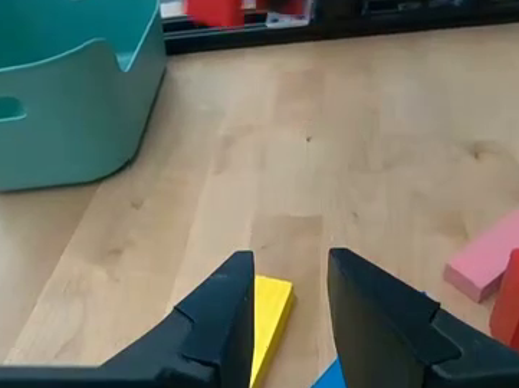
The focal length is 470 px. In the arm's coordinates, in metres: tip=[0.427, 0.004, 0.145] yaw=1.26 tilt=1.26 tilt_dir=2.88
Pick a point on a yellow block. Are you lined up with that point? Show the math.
Yellow block: pixel (275, 298)
Going straight down, the gripper lands: below the image
Error right in the image ~ -0.015 m
Error up in the image ~ 0.101 m
Image right, in the arm's axes = (cos(yaw), sin(yaw)) = (cos(1.26), sin(1.26)) = (0.306, 0.952)
Image up, in the arm's axes = (-sin(yaw), cos(yaw)) = (-0.952, 0.306)
Move = error right * image right + error up * image up = -0.015 * (0.306, 0.952) + 0.101 * (-0.952, 0.306) = (-0.101, 0.017) m
New position = tip + move = (0.427, 0.004) + (-0.101, 0.017) = (0.326, 0.021) m
Distance to move = sqrt((-0.101)**2 + 0.017**2) = 0.102 m
Lined up (within 0.02 m)? 0.102 >= 0.02, so no
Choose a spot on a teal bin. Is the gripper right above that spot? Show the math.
Teal bin: pixel (25, 79)
Going straight down, the gripper lands: below the image
Error right in the image ~ -0.168 m
Error up in the image ~ 0.224 m
Image right, in the arm's axes = (cos(yaw), sin(yaw)) = (cos(1.26), sin(1.26)) = (0.306, 0.952)
Image up, in the arm's axes = (-sin(yaw), cos(yaw)) = (-0.952, 0.306)
Move = error right * image right + error up * image up = -0.168 * (0.306, 0.952) + 0.224 * (-0.952, 0.306) = (-0.265, -0.091) m
New position = tip + move = (0.427, 0.004) + (-0.265, -0.091) = (0.162, -0.087) m
Distance to move = sqrt((-0.265)**2 + (-0.091)**2) = 0.280 m
Lined up (within 0.02 m)? 0.280 >= 0.02, so no
